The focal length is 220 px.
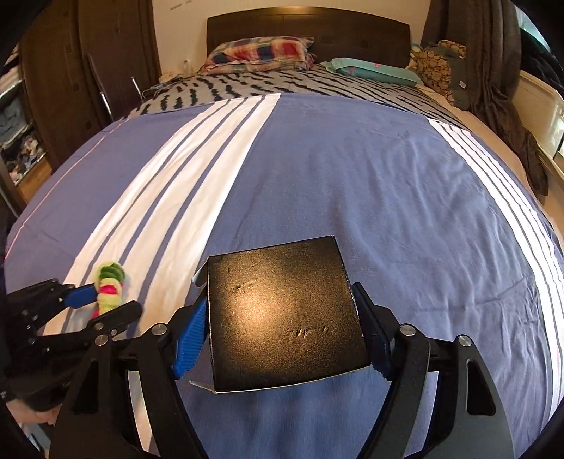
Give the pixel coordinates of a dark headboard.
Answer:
(306, 25)

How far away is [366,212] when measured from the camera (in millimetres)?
219

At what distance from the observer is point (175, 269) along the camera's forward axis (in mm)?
181

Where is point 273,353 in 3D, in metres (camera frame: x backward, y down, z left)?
(-0.082, 0.051, 0.003)

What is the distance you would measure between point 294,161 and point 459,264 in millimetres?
245

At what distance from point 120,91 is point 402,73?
184.0 cm

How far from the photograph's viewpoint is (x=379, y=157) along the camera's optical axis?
30.1 centimetres

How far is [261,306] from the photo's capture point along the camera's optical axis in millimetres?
96

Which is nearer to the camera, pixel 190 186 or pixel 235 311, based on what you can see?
pixel 235 311

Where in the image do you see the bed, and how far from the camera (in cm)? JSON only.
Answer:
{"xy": [352, 169], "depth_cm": 27.2}

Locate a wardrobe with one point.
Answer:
(46, 105)

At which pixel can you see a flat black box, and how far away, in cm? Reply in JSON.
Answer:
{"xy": [282, 314], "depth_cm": 9.3}

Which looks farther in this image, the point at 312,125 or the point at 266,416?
the point at 312,125

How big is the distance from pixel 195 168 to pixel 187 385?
0.275m

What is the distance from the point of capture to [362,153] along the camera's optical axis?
0.305m

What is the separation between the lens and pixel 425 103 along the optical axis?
64.5 centimetres

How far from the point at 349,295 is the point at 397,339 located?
3.3cm

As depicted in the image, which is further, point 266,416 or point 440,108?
point 440,108

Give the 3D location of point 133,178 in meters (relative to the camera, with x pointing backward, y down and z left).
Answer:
(-0.301, -0.093, 0.252)

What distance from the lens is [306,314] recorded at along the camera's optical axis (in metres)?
0.093

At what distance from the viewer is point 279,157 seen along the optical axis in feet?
0.964
